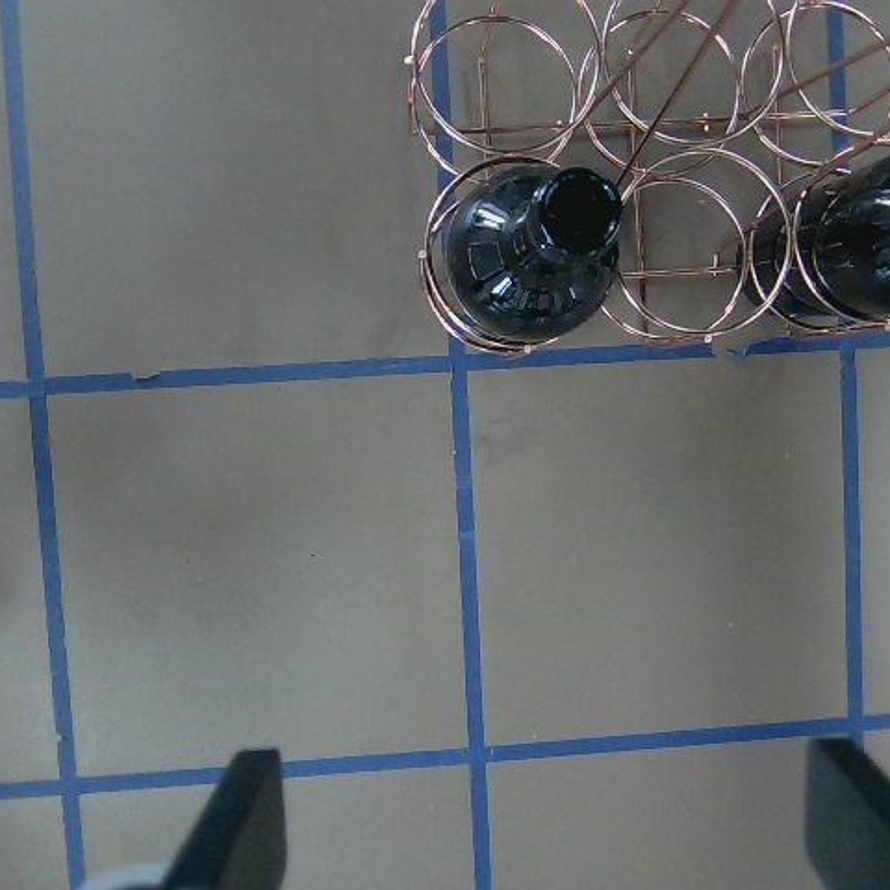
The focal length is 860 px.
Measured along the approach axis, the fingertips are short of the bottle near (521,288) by 17.9 cm.
